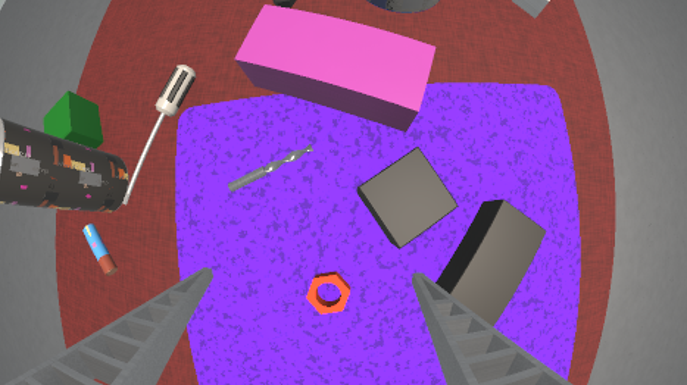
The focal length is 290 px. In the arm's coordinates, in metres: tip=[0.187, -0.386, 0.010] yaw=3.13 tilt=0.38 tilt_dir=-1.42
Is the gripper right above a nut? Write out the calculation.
Nut: at (324, 303)
Where the gripper would land: (326, 254)
Offset right in the picture: about -0.001 m
Offset up in the picture: about -0.033 m
Picture right, in the arm's axes = (cos(yaw), sin(yaw)) = (cos(3.13), sin(3.13)) = (-1.000, 0.012)
Picture up, in the arm's axes = (-sin(yaw), cos(yaw)) = (-0.012, -1.000)
Move = offset right * picture right + offset up * picture up = -0.001 * (-1.000, 0.012) + (-0.033) * (-0.012, -1.000) = (0.001, 0.033) m
New position = tip + move = (0.187, -0.386) + (0.001, 0.033) = (0.188, -0.353) m
Distance to move = sqrt(0.001^2 + 0.033^2) = 0.033 m
Lined up (within 0.02 m)? 0.033 >= 0.02, so no
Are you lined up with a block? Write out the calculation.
Block: at (406, 197)
Where the gripper would land: (326, 254)
Offset right in the picture: about 0.049 m
Offset up in the picture: about 0.038 m
Picture right, in the arm's axes = (cos(yaw), sin(yaw)) = (cos(3.13), sin(3.13)) = (-1.000, 0.012)
Picture up, in the arm's axes = (-sin(yaw), cos(yaw)) = (-0.012, -1.000)
Move = offset right * picture right + offset up * picture up = 0.049 * (-1.000, 0.012) + 0.038 * (-0.012, -1.000) = (-0.049, -0.037) m
New position = tip + move = (0.187, -0.386) + (-0.049, -0.037) = (0.138, -0.423) m
Distance to move = sqrt((-0.049)^2 + (-0.037)^2) = 0.061 m
Lined up (within 0.02 m)? 0.061 >= 0.02, so no
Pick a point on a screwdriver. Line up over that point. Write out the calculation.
Screwdriver: at (168, 106)
Where the gripper would land: (326, 254)
Offset right in the picture: about -0.126 m
Offset up in the picture: about 0.109 m
Picture right, in the arm's axes = (cos(yaw), sin(yaw)) = (cos(3.13), sin(3.13)) = (-1.000, 0.012)
Picture up, in the arm's axes = (-sin(yaw), cos(yaw)) = (-0.012, -1.000)
Move = offset right * picture right + offset up * picture up = -0.126 * (-1.000, 0.012) + 0.109 * (-0.012, -1.000) = (0.125, -0.111) m
New position = tip + move = (0.187, -0.386) + (0.125, -0.111) = (0.312, -0.497) m
Distance to move = sqrt(0.125^2 + (-0.111)^2) = 0.167 m
Lined up before the move (within 0.02 m)? 0.167 >= 0.02, so no
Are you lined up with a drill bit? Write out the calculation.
Drill bit: at (267, 169)
Where the gripper would land: (326, 254)
Offset right in the picture: about -0.042 m
Offset up in the picture: about 0.059 m
Picture right, in the arm's axes = (cos(yaw), sin(yaw)) = (cos(3.13), sin(3.13)) = (-1.000, 0.012)
Picture up, in the arm's axes = (-sin(yaw), cos(yaw)) = (-0.012, -1.000)
Move = offset right * picture right + offset up * picture up = -0.042 * (-1.000, 0.012) + 0.059 * (-0.012, -1.000) = (0.041, -0.060) m
New position = tip + move = (0.187, -0.386) + (0.041, -0.060) = (0.228, -0.446) m
Distance to move = sqrt(0.041^2 + (-0.060)^2) = 0.073 m
Lined up (within 0.02 m)? 0.073 >= 0.02, so no
